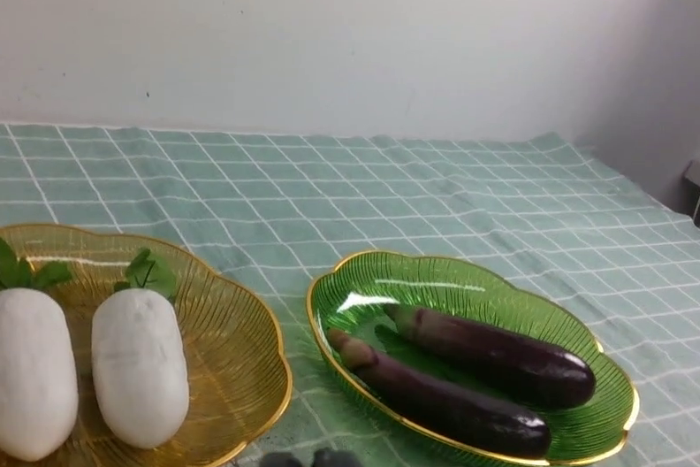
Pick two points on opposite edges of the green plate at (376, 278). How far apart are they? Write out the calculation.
Real span ≈ 25.3 cm
Opposite edges: (312, 284), (625, 441)
Span in pixels = √((625 − 312)² + (441 − 284)²) = 350 px
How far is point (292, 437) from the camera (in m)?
0.516
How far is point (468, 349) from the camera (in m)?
0.597
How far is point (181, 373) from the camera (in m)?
0.477
